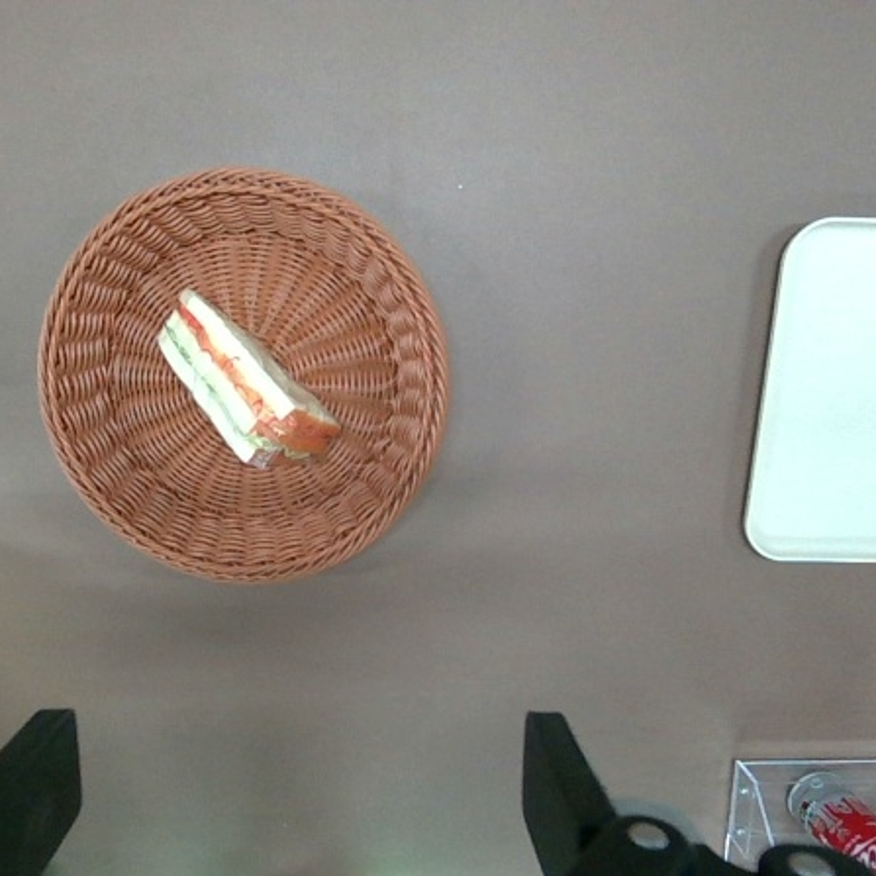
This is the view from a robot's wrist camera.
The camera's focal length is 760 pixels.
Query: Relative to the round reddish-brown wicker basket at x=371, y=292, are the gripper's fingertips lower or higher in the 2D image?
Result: lower
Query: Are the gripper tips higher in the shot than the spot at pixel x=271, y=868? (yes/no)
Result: yes
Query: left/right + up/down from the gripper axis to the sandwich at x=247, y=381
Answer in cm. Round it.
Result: 6 left; 6 up
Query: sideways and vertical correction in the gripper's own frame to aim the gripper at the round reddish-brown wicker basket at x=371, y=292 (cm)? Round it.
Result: 2 right; 12 up
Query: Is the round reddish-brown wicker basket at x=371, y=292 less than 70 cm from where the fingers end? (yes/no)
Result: yes
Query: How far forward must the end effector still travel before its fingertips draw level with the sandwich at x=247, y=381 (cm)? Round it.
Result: 34
